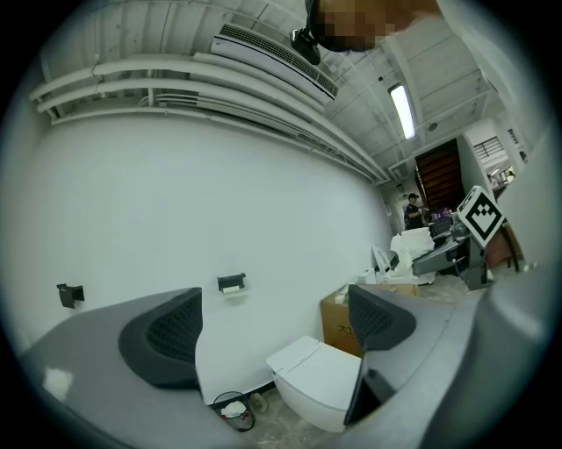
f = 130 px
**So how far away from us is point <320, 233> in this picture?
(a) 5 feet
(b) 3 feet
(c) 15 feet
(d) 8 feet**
(a)

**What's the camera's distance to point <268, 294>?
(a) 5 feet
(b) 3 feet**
(b)

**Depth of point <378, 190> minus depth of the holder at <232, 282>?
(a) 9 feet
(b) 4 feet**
(a)

